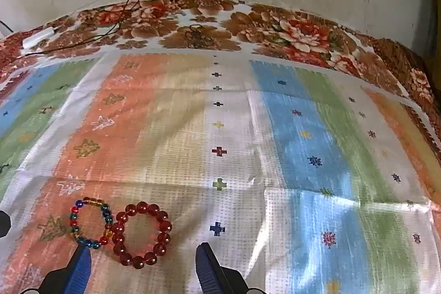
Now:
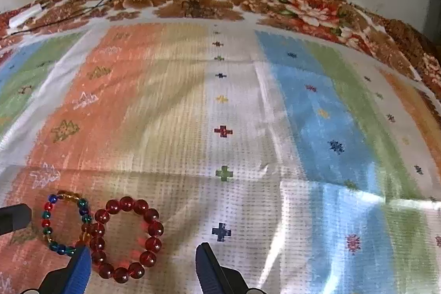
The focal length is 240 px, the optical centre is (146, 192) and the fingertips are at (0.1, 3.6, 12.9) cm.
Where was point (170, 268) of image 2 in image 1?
[177, 256]
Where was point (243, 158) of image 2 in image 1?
[235, 172]
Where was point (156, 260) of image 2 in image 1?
[166, 250]
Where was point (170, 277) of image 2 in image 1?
[177, 263]
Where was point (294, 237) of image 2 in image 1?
[276, 232]
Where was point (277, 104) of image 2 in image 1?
[266, 128]
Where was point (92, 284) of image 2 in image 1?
[113, 271]
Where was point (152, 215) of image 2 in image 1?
[162, 216]
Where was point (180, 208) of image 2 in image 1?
[184, 211]
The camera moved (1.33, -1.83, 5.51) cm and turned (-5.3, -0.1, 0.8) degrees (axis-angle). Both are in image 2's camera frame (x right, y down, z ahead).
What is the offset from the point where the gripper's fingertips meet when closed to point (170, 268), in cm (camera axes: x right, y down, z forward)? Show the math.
In image 1: (177, 256)
Lens distortion: small
With the camera's turn undone = (177, 256) rotated by (5.3, 0.1, -0.8) degrees = (178, 232)
Parallax in y = 232 - 268 = -36 px
Pixels from centre = 232 - 192 = 40 px
Depth = (focal length * move down - pixels from centre * move ahead) / parallax = (240 * (-1.83) - 40 * 5.51) / (-36) = (-439.2 - 220.4) / (-36) = -659.6 / (-36) = 18.3 cm
Right of the camera: about 1.8 cm
Down from the camera: about 6.0 cm
From the fingertips = (right, down, depth) - fingertips = (1.8, 6.0, 18.3) - (0.1, 3.6, 12.9) = (1.7, 2.4, 5.4) cm
Between the fingers? no
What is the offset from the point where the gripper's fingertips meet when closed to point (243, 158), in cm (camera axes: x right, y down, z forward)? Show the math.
In image 1: (235, 172)
Lens distortion: too large to triangulate
Estimated depth: about 22.1 cm
Right of the camera: about 9.5 cm
Down from the camera: about -3.4 cm
From the fingertips = (right, down, depth) - fingertips = (9.5, -3.4, 22.1) - (0.1, 3.6, 12.9) = (9.4, -7.0, 9.2) cm
Between the fingers? no
